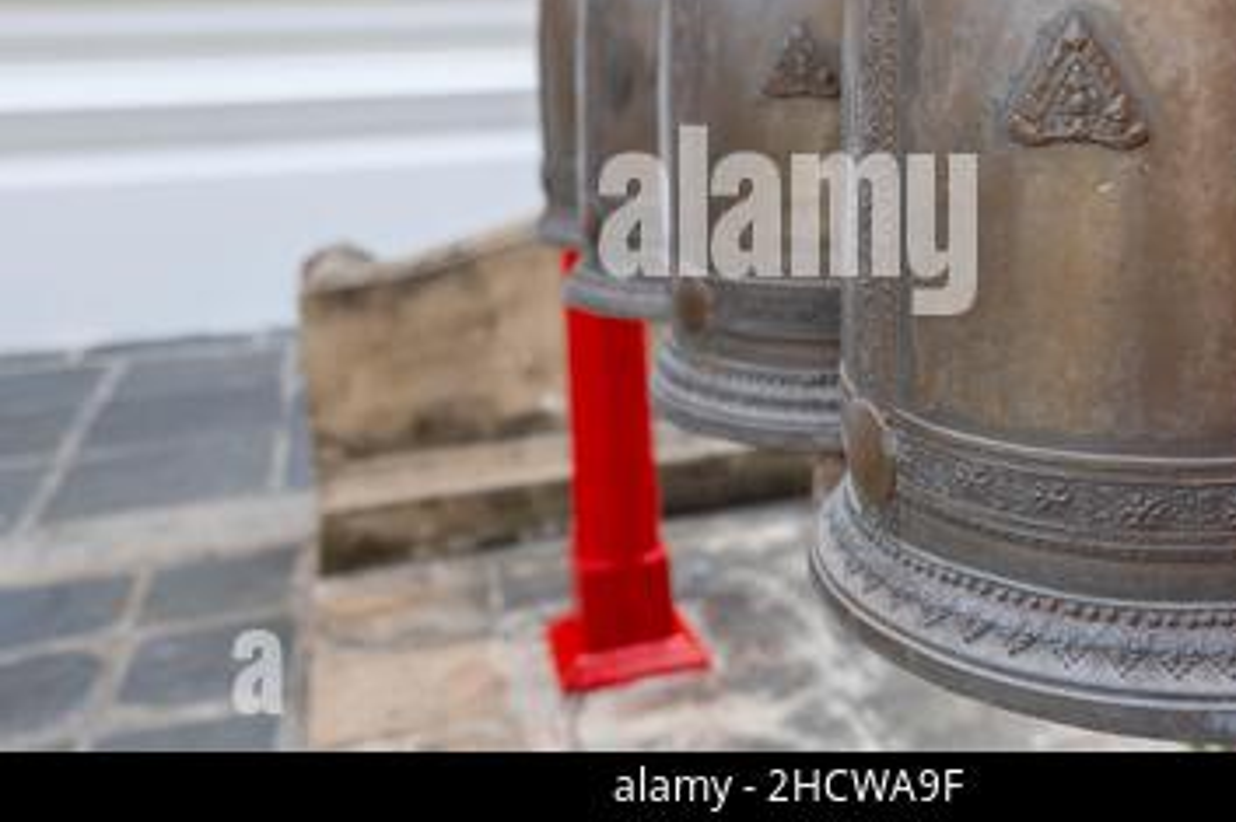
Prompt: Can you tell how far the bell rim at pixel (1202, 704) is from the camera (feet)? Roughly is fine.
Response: 4 feet.

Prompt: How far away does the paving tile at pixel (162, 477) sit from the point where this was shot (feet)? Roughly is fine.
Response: 11 feet.

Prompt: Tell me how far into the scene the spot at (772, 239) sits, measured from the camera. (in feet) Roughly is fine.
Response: 4 feet.

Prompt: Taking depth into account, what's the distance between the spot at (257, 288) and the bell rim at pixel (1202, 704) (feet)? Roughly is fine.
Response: 11 feet.

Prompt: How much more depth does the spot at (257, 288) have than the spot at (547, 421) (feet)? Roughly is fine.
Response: 4 feet.

